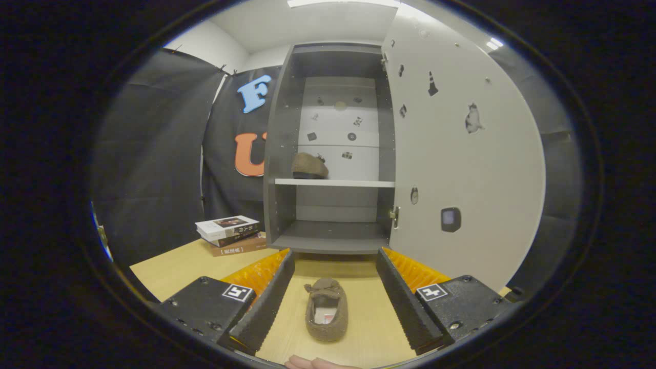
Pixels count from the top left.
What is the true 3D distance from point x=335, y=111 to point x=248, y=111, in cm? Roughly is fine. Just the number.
61
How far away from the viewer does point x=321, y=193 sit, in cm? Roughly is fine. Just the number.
70
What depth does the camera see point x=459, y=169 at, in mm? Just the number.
182
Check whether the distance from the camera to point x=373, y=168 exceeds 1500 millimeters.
No.
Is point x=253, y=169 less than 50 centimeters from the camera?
No.
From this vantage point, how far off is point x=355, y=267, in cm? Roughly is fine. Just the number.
50
